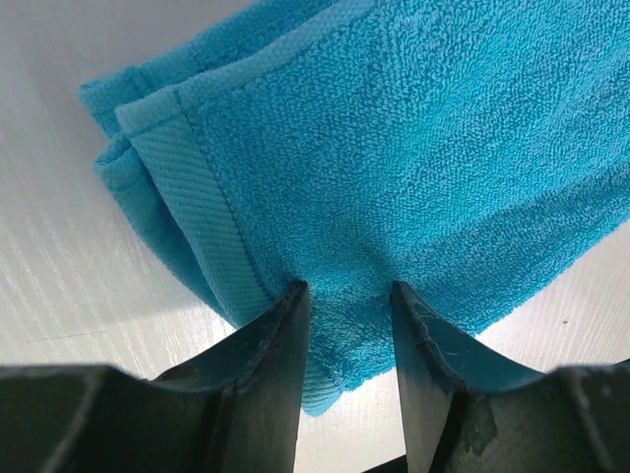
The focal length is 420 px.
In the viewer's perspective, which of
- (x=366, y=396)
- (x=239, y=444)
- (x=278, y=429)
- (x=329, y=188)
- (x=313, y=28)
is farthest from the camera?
(x=366, y=396)

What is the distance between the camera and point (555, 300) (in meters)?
0.21

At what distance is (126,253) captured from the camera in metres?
0.12

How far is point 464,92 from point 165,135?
87mm

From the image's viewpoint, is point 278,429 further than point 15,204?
No

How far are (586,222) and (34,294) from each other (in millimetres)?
197

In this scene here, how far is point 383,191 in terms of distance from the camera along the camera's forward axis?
134 mm

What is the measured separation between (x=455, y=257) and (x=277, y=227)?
7.0 cm

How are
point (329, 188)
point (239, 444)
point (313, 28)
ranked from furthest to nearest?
point (329, 188) > point (313, 28) > point (239, 444)

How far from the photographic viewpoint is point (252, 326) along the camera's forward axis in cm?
9.9

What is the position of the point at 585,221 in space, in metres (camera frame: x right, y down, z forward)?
(0.111, -0.007, 0.161)

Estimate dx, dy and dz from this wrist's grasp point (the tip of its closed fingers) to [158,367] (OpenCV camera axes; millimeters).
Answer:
(-65, 32, 1)

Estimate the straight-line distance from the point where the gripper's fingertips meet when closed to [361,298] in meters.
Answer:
0.01

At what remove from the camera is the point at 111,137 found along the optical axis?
106 millimetres

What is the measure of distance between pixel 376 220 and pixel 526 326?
0.13m

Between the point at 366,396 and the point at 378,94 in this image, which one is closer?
the point at 378,94

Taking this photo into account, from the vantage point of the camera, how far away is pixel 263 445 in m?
0.07

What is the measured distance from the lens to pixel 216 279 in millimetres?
128

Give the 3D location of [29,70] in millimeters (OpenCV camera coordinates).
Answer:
(-64, -37, 95)

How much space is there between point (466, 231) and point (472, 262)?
0.01 meters

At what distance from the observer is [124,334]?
139mm

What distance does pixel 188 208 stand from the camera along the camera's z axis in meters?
0.12

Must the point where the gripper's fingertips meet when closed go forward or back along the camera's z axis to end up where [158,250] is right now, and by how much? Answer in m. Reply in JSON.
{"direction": "back", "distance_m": 0.028}

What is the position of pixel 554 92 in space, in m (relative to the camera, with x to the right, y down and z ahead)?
(0.080, -0.048, 0.130)

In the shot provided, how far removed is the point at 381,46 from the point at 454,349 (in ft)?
0.26

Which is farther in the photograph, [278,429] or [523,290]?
[523,290]

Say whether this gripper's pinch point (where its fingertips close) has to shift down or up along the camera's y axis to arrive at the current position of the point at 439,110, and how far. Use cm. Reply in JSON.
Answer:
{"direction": "up", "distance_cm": 5.3}
